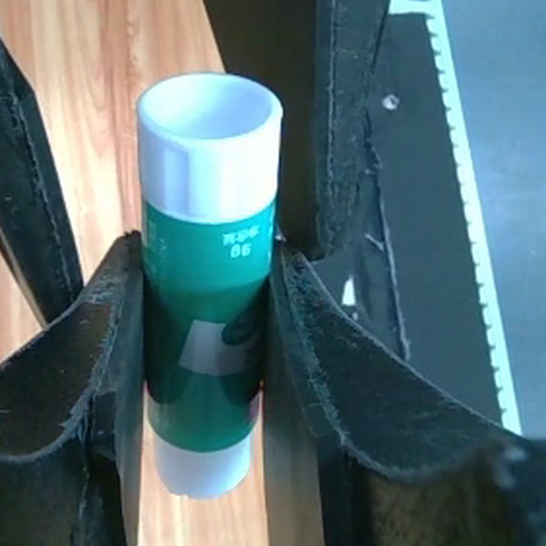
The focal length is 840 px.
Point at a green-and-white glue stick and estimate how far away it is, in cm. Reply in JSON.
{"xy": [212, 115], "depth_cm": 11.0}
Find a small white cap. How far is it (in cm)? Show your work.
Pixel: (200, 473)
Edges: (158, 467), (249, 465)
Apparent size = √((249 - 158)² + (467 - 465)²) = 91 px
Physical size ≈ 1.5 cm
Distance from the camera = focal length × physical size / apparent size = 840 × 1.5 / 91 = 13.8 cm
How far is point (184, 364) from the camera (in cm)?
12.6
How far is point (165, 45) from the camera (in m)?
0.401
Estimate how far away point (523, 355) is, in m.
0.444
